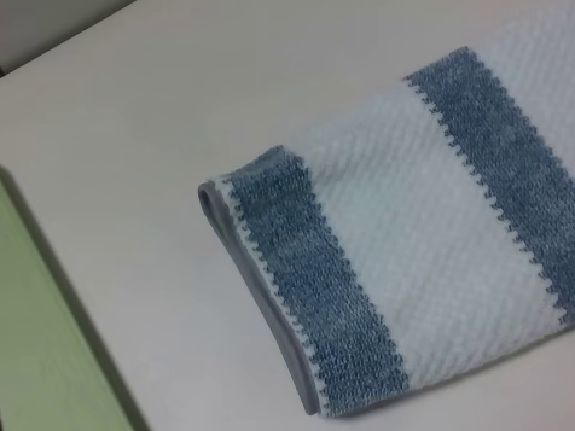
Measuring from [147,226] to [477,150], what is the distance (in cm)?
22.0

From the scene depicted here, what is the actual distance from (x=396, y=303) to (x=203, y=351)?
12.2 cm

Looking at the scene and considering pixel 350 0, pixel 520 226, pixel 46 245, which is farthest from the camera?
pixel 350 0

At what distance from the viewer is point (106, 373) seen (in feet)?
1.467

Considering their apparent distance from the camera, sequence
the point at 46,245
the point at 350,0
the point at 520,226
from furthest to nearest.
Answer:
the point at 350,0 > the point at 46,245 > the point at 520,226

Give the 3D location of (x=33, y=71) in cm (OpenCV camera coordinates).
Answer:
(-20.0, -11.3, 57.9)

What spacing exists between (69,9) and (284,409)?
14.23 inches

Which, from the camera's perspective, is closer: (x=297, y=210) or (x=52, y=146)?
(x=297, y=210)

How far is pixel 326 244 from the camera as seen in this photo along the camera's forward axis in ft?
1.448

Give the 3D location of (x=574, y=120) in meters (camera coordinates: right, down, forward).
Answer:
(0.158, -0.053, 0.412)

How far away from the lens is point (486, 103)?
0.424 metres

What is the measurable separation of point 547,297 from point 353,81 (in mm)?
209

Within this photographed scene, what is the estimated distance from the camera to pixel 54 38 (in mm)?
593

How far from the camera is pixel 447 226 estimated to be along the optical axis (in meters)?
0.432

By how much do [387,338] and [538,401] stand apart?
0.294m

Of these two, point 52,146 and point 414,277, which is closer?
point 414,277

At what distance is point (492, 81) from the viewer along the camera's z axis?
428 mm

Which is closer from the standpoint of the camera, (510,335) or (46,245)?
(510,335)

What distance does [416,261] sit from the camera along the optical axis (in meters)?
0.429

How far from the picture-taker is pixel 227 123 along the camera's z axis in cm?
53.1

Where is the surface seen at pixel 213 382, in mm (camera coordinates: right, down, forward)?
(-44, 100, 436)

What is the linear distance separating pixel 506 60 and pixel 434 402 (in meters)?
0.200

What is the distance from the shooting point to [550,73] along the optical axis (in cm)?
42.0
